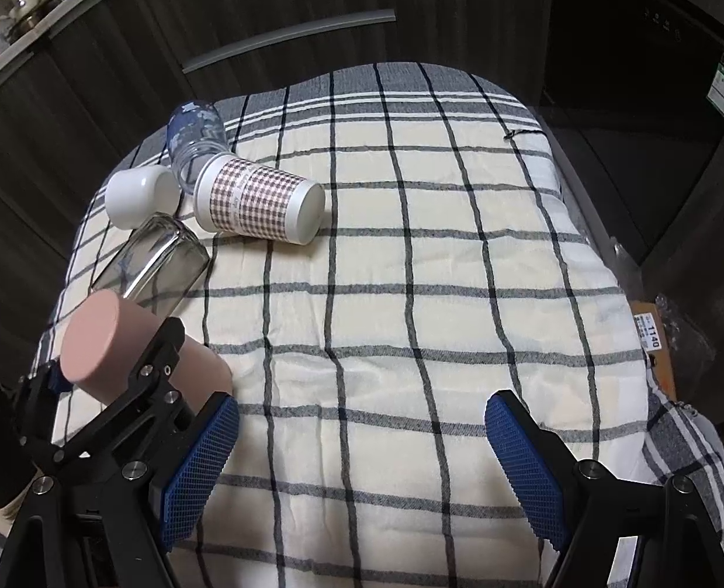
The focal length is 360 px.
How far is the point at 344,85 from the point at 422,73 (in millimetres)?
104

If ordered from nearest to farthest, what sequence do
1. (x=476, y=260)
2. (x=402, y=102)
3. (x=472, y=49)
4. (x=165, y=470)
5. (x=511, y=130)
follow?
1. (x=165, y=470)
2. (x=476, y=260)
3. (x=511, y=130)
4. (x=402, y=102)
5. (x=472, y=49)

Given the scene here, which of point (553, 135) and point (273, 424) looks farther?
point (553, 135)

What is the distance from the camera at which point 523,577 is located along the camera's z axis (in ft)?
0.491

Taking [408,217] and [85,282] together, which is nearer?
[408,217]

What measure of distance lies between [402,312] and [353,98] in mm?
293

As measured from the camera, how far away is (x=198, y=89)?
2.779 ft

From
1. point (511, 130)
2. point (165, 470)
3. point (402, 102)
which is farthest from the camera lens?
point (402, 102)

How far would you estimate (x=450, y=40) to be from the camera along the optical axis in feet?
2.493

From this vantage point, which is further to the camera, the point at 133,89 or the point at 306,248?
the point at 133,89

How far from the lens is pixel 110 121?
34.27 inches

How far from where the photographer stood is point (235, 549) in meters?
0.185

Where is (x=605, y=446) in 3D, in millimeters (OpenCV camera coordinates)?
(159, 99, 180)

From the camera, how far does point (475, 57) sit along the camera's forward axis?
31.59 inches

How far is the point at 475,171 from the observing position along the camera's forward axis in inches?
12.03

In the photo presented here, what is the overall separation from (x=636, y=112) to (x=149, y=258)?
2.553 ft

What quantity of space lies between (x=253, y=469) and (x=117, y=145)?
4.118 ft

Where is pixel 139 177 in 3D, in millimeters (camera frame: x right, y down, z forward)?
(-224, -118, 300)

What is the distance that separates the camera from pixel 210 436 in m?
0.091

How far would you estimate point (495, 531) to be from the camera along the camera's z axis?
0.169m

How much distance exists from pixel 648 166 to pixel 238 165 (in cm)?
67.2

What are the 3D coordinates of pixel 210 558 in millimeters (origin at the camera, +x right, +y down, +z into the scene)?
(-104, 181, 182)

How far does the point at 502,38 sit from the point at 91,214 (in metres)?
1.015
